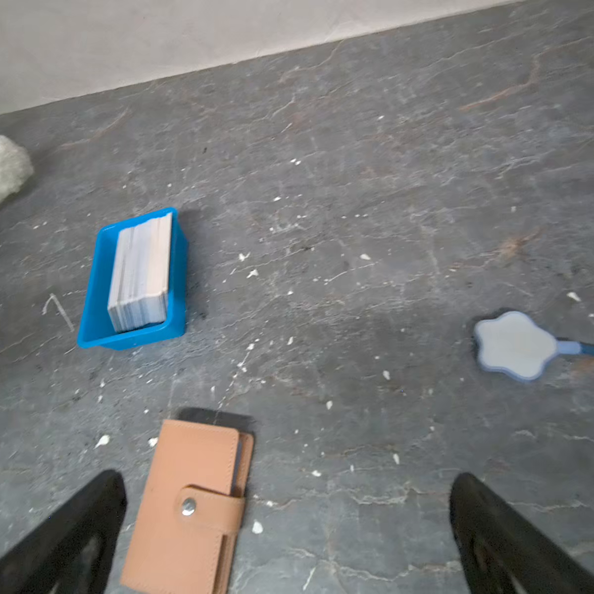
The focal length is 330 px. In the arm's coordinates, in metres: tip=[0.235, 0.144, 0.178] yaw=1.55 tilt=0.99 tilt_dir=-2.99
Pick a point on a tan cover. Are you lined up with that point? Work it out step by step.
Tan cover: pixel (181, 547)
Where the gripper would land if lowered vertically: (343, 490)
Offset right in the image ≈ -0.113 m
Offset up in the image ≈ -0.032 m
Image right, in the arm's axes = (cos(yaw), sin(yaw)) = (cos(1.55), sin(1.55)) = (0.021, 1.000)
Image up, in the arm's axes = (-sin(yaw), cos(yaw)) = (-1.000, 0.021)
Move = offset right * image right + offset up * image up = -0.113 * (0.021, 1.000) + (-0.032) * (-1.000, 0.021) = (0.030, -0.114) m
Goal = tip + move = (0.235, 0.144) + (0.030, -0.114) = (0.265, 0.030) m
Length of the move = sqrt(0.030^2 + (-0.114)^2) = 0.118 m
Lined up (within 0.02 m)? 0.118 >= 0.02, so no
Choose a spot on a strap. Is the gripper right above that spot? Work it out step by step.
Strap: pixel (218, 510)
Where the gripper would land if lowered vertically: (343, 490)
Offset right in the image ≈ -0.087 m
Offset up in the image ≈ -0.012 m
Image right, in the arm's axes = (cos(yaw), sin(yaw)) = (cos(1.55), sin(1.55)) = (0.021, 1.000)
Image up, in the arm's axes = (-sin(yaw), cos(yaw)) = (-1.000, 0.021)
Move = offset right * image right + offset up * image up = -0.087 * (0.021, 1.000) + (-0.012) * (-1.000, 0.021) = (0.010, -0.087) m
Goal = tip + move = (0.235, 0.144) + (0.010, -0.087) = (0.245, 0.057) m
Length of the move = sqrt(0.010^2 + (-0.087)^2) = 0.088 m
Lined up (within 0.02 m)? 0.088 >= 0.02, so no
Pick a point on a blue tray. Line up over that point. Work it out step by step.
Blue tray: pixel (96, 332)
Where the gripper would land if lowered vertically: (343, 490)
Offset right in the image ≈ -0.221 m
Offset up in the image ≈ 0.124 m
Image right, in the arm's axes = (cos(yaw), sin(yaw)) = (cos(1.55), sin(1.55)) = (0.021, 1.000)
Image up, in the arm's axes = (-sin(yaw), cos(yaw)) = (-1.000, 0.021)
Move = offset right * image right + offset up * image up = -0.221 * (0.021, 1.000) + 0.124 * (-1.000, 0.021) = (-0.129, -0.218) m
Goal = tip + move = (0.235, 0.144) + (-0.129, -0.218) = (0.106, -0.074) m
Length of the move = sqrt((-0.129)^2 + (-0.218)^2) = 0.253 m
Lined up before the move (within 0.02 m)? 0.253 >= 0.02, so no
